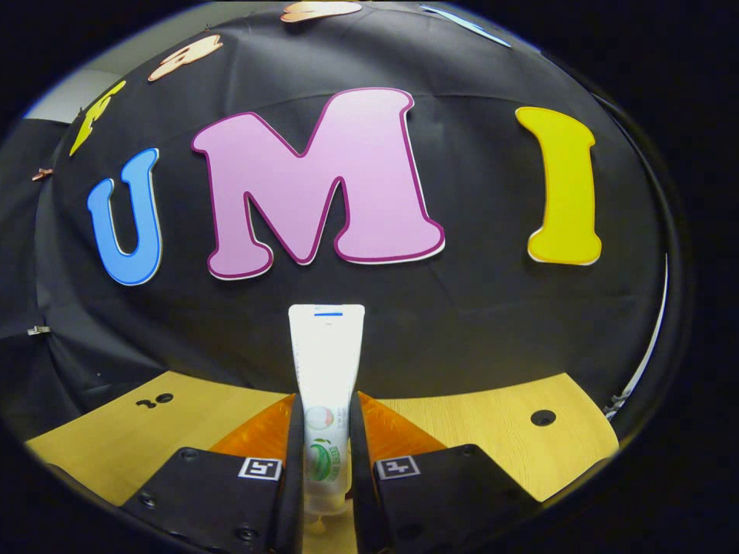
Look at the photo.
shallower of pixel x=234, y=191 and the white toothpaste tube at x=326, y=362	white toothpaste tube at x=326, y=362
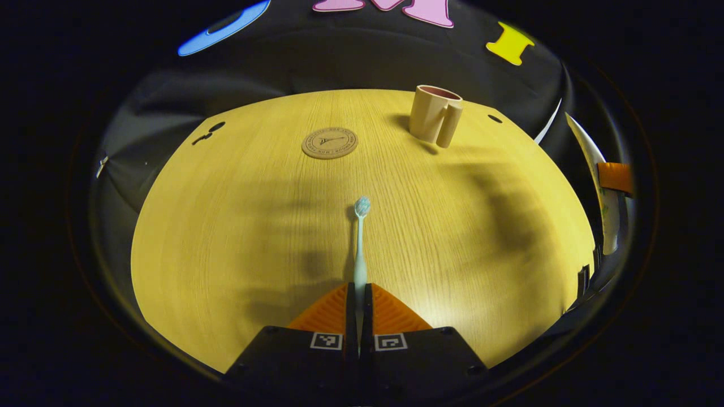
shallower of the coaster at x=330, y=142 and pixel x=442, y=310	pixel x=442, y=310
